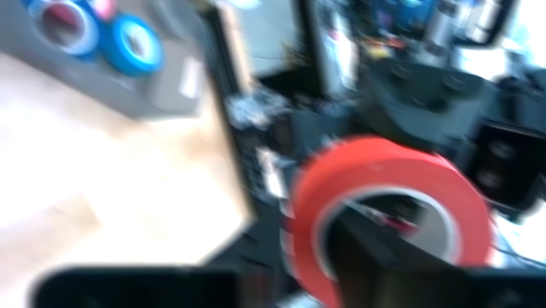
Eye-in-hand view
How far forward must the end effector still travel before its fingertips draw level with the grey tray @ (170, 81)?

approx. 27.4 cm

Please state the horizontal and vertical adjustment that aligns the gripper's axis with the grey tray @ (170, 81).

14.8 cm left / 2.5 cm up

